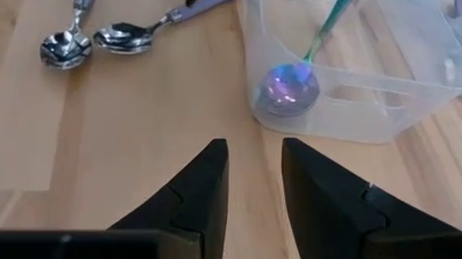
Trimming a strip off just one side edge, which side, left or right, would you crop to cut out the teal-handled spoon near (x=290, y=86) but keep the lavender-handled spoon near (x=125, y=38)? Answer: right
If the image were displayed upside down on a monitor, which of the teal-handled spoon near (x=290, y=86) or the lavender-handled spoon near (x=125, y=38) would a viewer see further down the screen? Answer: the lavender-handled spoon
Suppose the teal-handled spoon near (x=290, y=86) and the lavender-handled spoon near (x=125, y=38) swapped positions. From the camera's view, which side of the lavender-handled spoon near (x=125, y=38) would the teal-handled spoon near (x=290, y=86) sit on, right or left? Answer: left
